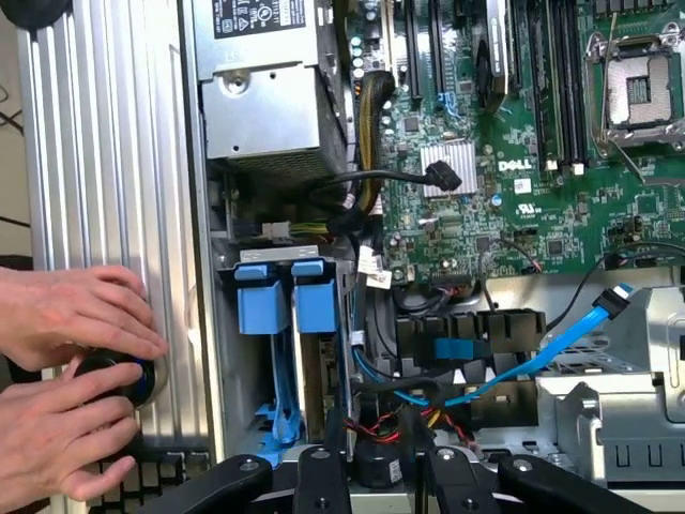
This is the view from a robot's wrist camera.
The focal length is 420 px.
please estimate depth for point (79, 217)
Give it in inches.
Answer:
Approximately 16.9 in.
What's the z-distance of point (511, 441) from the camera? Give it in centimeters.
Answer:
Approximately 28.0 cm.
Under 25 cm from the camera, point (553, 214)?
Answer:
No.
